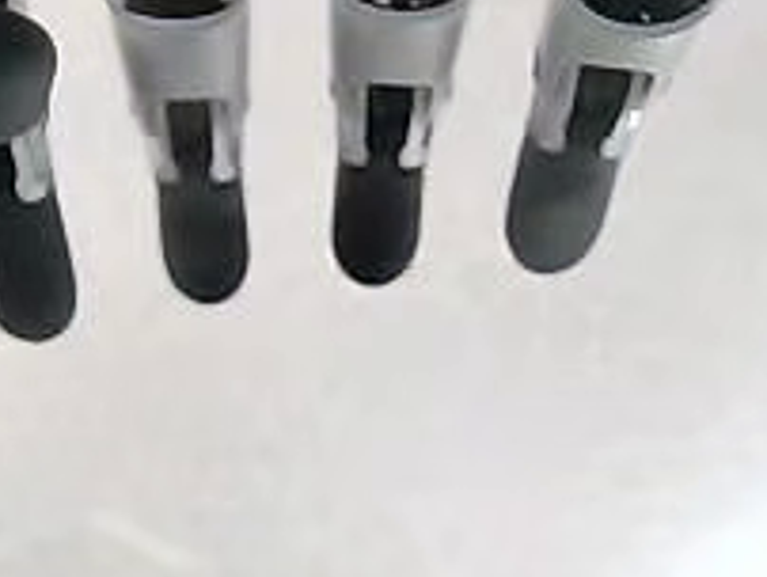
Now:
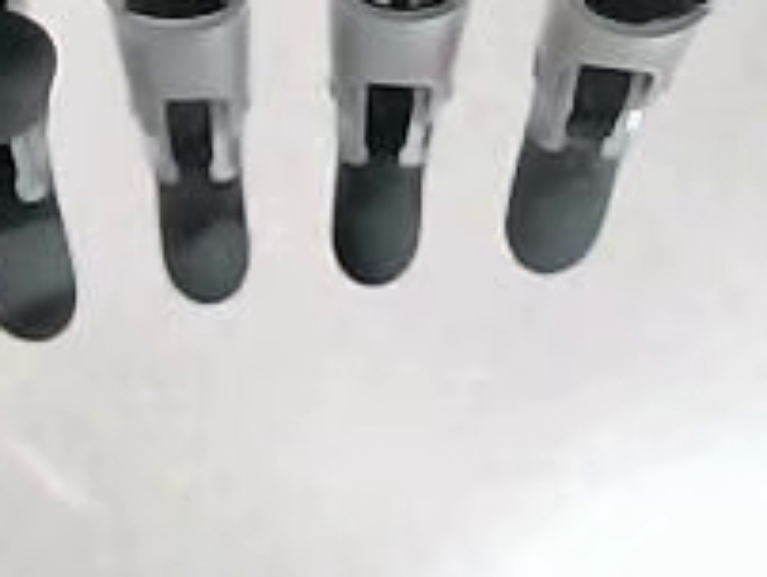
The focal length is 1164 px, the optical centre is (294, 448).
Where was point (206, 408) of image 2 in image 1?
[325, 470]
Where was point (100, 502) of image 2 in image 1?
out of view
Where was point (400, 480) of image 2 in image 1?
[540, 501]
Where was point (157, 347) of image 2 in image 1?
[263, 420]
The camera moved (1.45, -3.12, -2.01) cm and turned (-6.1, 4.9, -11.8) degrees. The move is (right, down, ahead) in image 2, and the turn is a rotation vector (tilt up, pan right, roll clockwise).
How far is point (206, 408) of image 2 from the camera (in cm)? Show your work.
Same point in image 1: (325, 470)
Lens distortion: small
With the camera's turn undone = (325, 470) rotated by (6.1, -4.9, 11.8) degrees = (234, 342)
Parallax in y = 342 - 408 = -66 px
Pixels from centre = 342 - 448 = -106 px
Depth = (focal length * move down - pixels from centre * move ahead) / parallax = (1164 * (-3.12) - (-106) * (-2.01)) / (-66) = (-3631.68 - 213.06) / (-66) = -3844.74 / (-66) = 58.3 cm
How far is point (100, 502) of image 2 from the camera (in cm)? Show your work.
Same point in image 1: out of view, so can't triangulate
Depth ≈ 58.1 cm
